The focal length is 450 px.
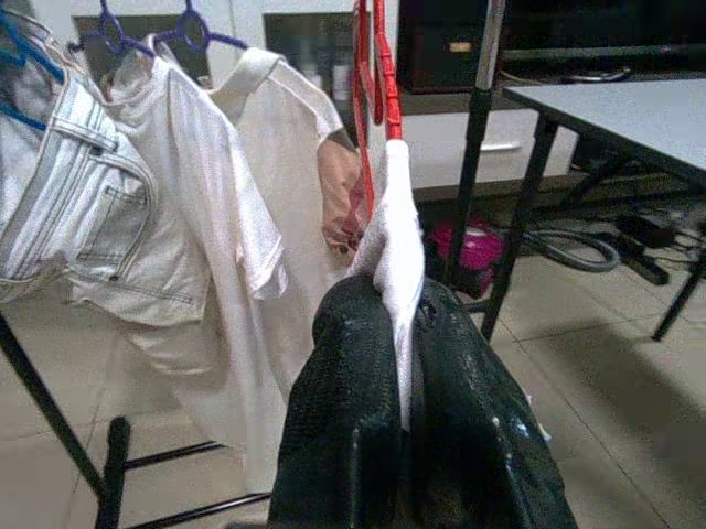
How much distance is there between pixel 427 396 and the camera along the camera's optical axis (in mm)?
65

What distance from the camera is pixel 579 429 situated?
3.326ft

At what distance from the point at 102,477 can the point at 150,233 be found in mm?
667

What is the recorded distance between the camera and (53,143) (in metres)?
0.390

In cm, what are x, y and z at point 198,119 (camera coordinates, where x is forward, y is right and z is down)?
(43.0, -15.4, -13.8)

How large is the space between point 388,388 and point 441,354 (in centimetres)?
1.1

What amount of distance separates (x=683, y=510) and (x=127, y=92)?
116.8 cm

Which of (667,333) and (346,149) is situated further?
(667,333)

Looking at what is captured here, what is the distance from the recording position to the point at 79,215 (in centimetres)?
41.9

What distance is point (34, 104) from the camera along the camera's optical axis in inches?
17.03

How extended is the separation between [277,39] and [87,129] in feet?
2.168

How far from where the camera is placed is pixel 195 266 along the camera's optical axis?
534mm

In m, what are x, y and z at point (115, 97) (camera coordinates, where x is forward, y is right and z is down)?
(0.467, -0.254, -0.173)

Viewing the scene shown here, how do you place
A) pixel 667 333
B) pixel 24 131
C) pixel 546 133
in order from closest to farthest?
pixel 24 131, pixel 546 133, pixel 667 333

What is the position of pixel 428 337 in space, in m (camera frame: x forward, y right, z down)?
(0.070, 0.011, 0.012)

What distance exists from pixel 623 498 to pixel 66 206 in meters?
1.066

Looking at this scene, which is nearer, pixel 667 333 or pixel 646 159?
pixel 646 159

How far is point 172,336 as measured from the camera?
569 millimetres

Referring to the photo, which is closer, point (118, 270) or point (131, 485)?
point (118, 270)

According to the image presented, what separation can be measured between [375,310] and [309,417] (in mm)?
20

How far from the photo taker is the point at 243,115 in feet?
1.563

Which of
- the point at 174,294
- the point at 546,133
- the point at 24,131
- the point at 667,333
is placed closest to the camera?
the point at 24,131

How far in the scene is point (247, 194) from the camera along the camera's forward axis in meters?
0.457
